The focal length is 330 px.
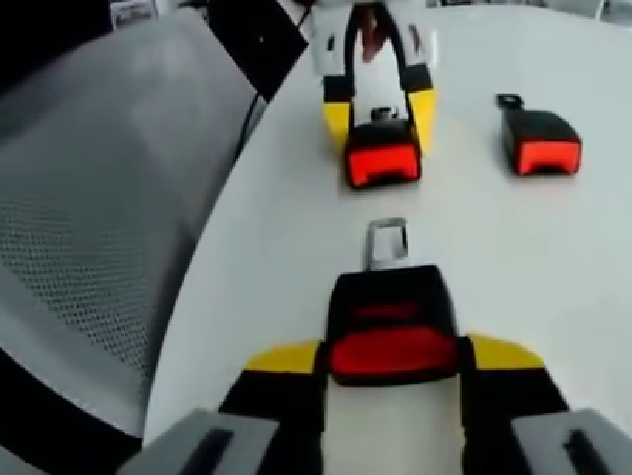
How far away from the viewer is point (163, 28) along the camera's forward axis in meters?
0.298

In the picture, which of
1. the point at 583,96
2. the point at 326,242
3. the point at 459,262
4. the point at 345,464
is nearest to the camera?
the point at 345,464

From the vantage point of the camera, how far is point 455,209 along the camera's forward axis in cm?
18.4

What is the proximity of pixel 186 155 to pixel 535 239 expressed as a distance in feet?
0.963

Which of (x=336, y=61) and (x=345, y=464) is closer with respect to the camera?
(x=345, y=464)

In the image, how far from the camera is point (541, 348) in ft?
0.350

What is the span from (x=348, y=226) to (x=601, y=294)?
0.149m

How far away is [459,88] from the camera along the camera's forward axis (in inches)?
12.87

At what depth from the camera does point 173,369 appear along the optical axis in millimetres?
153

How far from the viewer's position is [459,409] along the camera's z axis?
10.4cm

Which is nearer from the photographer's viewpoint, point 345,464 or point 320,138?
point 345,464

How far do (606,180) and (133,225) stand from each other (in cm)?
33.8

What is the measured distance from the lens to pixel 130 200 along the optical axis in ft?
0.710

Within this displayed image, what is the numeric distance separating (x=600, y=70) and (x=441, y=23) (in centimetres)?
59.8

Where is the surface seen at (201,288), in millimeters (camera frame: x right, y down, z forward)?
(-71, 32, 193)

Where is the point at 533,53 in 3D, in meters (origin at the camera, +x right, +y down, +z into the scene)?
(0.365, -0.315, 0.403)

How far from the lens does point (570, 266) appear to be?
0.127 m

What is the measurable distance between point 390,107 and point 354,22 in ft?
0.412

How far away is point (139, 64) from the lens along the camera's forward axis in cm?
25.8

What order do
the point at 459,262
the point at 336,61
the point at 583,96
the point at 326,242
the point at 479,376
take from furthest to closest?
1. the point at 583,96
2. the point at 336,61
3. the point at 326,242
4. the point at 459,262
5. the point at 479,376

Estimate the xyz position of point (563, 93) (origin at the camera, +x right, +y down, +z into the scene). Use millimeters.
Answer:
(278, -162, 267)

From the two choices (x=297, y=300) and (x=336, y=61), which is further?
(x=336, y=61)

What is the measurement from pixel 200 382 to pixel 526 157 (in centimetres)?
22.8
